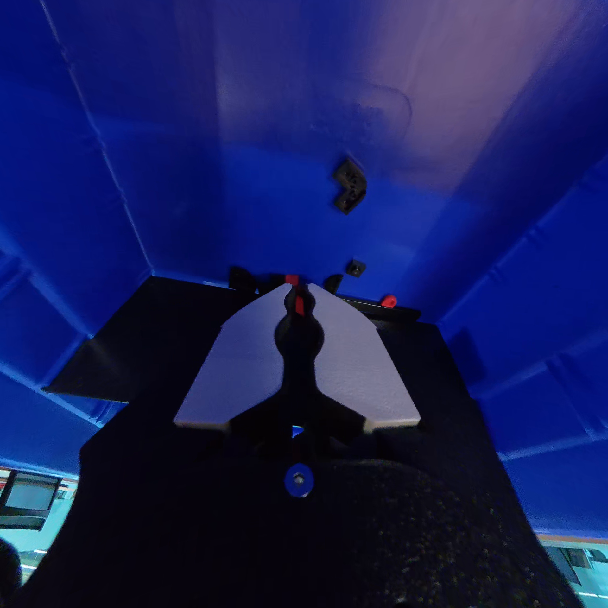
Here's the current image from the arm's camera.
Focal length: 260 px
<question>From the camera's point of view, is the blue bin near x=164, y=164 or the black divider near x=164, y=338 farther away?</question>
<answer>the black divider</answer>
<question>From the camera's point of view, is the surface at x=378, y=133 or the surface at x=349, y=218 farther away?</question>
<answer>the surface at x=349, y=218</answer>
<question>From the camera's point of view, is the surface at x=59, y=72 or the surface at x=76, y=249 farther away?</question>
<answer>the surface at x=76, y=249</answer>
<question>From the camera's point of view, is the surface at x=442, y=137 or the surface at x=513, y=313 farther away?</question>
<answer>the surface at x=513, y=313</answer>
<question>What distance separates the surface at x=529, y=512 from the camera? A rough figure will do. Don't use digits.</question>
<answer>four inches</answer>
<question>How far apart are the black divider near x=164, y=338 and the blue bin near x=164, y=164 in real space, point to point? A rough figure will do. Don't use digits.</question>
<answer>three inches</answer>
